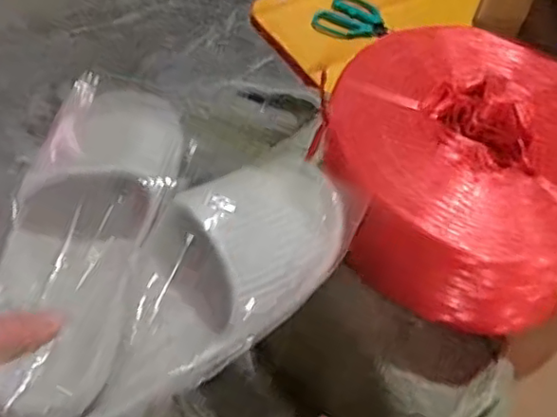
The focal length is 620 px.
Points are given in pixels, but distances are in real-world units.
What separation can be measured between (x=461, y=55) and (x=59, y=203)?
38.9 centimetres

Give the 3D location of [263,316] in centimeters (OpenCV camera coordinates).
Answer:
(-1.1, 7.8, 45.0)

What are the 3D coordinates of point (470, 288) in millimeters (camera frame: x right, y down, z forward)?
(175, 73, 565)

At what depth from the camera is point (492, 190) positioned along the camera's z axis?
1.724ft

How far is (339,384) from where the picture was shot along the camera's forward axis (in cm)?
66.5

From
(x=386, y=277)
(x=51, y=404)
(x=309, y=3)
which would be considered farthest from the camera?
(x=309, y=3)

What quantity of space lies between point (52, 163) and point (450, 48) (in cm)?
37.8

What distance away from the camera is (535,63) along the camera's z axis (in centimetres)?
58.0

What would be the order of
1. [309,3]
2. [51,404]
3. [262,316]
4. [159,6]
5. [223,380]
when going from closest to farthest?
1. [51,404]
2. [262,316]
3. [223,380]
4. [309,3]
5. [159,6]

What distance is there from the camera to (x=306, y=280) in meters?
0.471

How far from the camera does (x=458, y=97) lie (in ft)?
1.895

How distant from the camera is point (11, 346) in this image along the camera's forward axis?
41.7cm

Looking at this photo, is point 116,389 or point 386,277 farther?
point 386,277

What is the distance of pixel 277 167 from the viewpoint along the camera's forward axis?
539 millimetres

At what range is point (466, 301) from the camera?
57.2cm

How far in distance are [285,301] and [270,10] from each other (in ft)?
1.770

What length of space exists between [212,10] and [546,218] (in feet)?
6.424

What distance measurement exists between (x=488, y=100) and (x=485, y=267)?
0.155m

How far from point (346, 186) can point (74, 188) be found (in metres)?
0.215

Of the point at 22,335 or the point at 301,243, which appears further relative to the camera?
the point at 301,243

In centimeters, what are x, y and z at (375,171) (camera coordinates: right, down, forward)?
(7.9, -3.1, 50.6)

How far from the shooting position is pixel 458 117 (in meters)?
0.581
